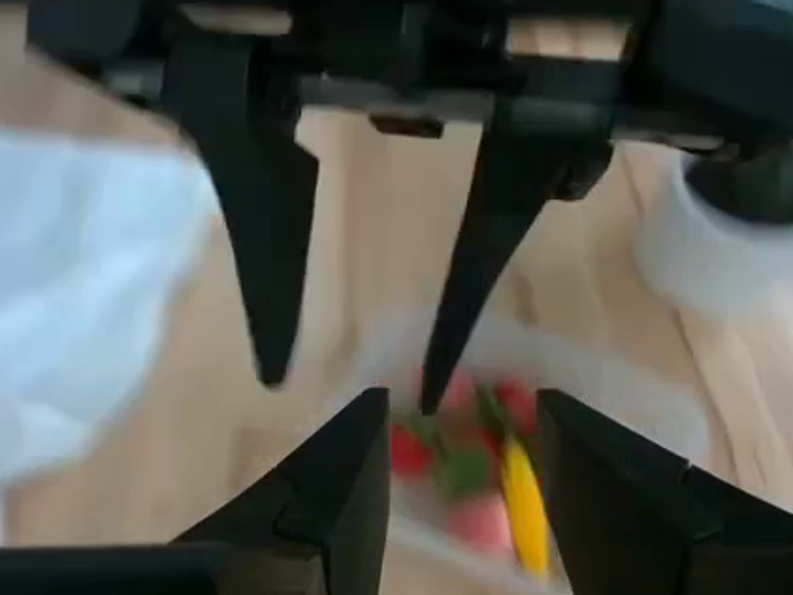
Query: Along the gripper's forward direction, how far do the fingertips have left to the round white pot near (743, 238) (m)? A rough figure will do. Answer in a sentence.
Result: Only counting the approach direction, the round white pot near (743, 238) is forward of the fingertip plane by 0.26 metres.
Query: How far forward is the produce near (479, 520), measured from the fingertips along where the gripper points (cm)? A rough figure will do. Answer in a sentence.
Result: The forward distance from the fingertips along the gripper's pointing direction to the produce near (479, 520) is 15 centimetres.
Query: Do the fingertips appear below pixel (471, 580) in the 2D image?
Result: No.
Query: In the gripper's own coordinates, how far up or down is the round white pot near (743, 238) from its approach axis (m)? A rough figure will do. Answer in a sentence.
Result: The up/down move of the end effector in its own frame that lines it up with the round white pot near (743, 238) is 0.03 metres down.
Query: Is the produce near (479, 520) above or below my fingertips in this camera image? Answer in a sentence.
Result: The produce near (479, 520) appears below the fingertips in the camera image.
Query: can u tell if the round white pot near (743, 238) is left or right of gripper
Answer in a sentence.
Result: To bring the tool in line with the round white pot near (743, 238), nudge it right.
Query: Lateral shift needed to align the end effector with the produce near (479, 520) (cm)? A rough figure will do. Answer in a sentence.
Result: Relative to the jaws, the side-to-side position of the produce near (479, 520) is 2 centimetres to the right.
